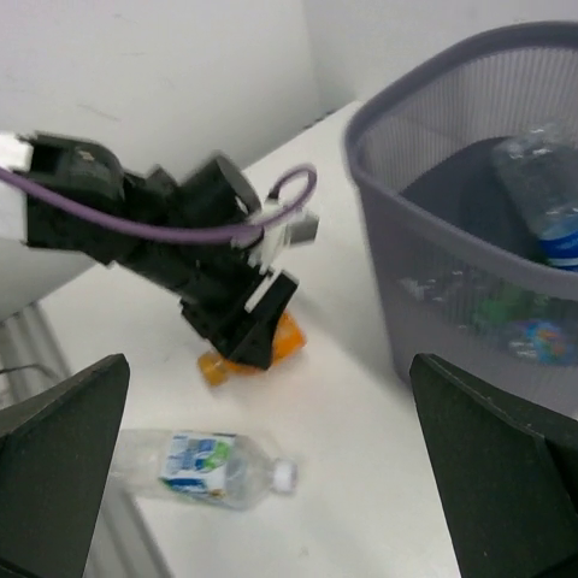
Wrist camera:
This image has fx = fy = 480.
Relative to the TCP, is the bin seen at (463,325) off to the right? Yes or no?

Yes.

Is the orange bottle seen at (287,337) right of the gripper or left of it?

Right.

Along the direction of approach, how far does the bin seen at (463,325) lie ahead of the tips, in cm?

12 centimeters.

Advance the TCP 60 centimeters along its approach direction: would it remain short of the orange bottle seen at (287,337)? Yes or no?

No.

